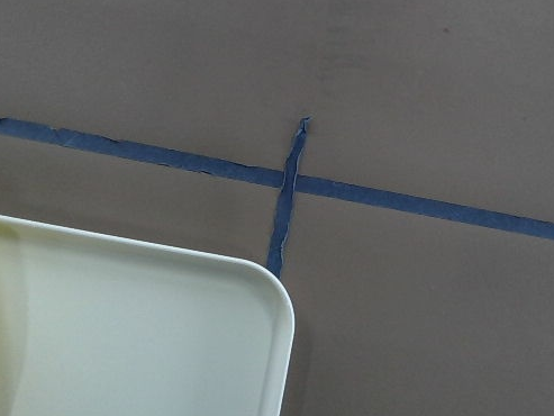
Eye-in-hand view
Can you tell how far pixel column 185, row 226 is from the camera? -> The depth is 11.7 inches.
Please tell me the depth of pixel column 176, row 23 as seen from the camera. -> Estimated at 12.1 inches.
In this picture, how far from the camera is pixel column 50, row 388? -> Roughly 11.1 inches.
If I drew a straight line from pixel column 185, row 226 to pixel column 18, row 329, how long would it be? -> They're about 4.0 inches apart.
